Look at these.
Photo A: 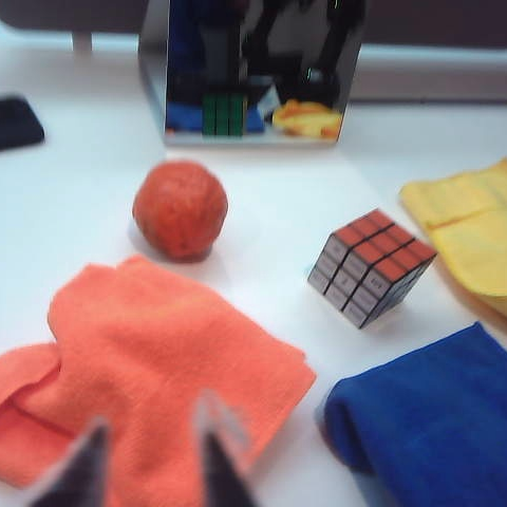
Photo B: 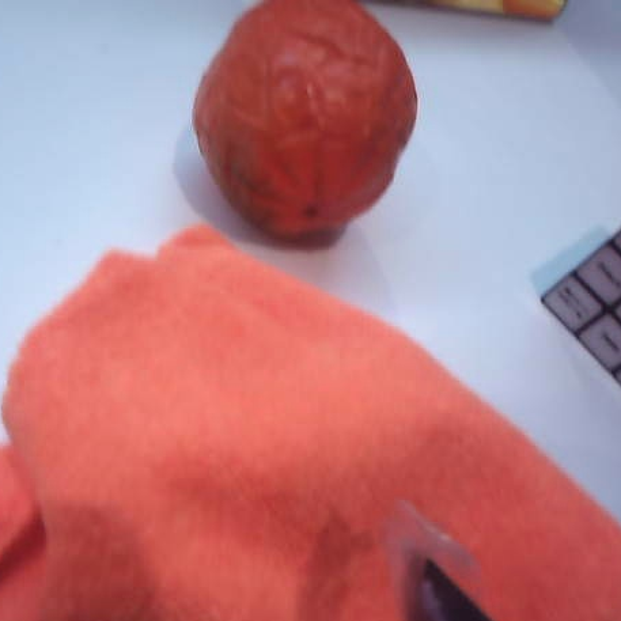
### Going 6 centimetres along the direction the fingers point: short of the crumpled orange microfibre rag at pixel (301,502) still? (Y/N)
N

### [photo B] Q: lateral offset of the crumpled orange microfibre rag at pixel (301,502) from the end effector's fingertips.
right: 2.3 centimetres

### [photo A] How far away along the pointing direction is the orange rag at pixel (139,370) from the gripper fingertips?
13.3 centimetres

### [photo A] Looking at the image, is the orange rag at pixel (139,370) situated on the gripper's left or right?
left

